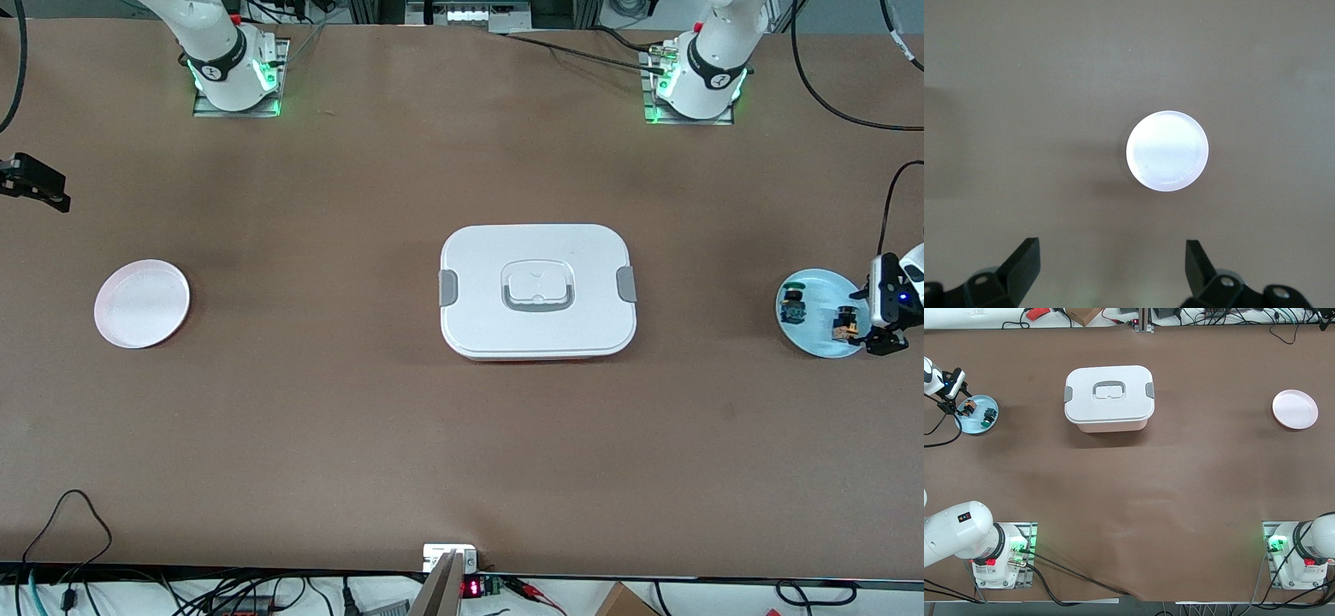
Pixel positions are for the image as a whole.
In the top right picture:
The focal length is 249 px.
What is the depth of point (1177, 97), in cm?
55.1
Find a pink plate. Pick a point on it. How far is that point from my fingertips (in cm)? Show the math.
Where the fingertips would meet: at (1115, 245), depth ~ 16.4 cm
Pink plate: at (1167, 151), depth ~ 56.8 cm
Ahead = object depth - fingertip depth = 56.8 - 16.4 = 40.4 cm
Right of the fingertips ~ 9.4 cm
Down from the fingertips ~ -6.7 cm
Distance = sqrt(ahead**2 + right**2 + down**2) = sqrt(40.4**2 + 9.4**2 + (-6.7)**2) = 42.0 cm
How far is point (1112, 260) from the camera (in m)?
0.630
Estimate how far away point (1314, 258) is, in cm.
63.9
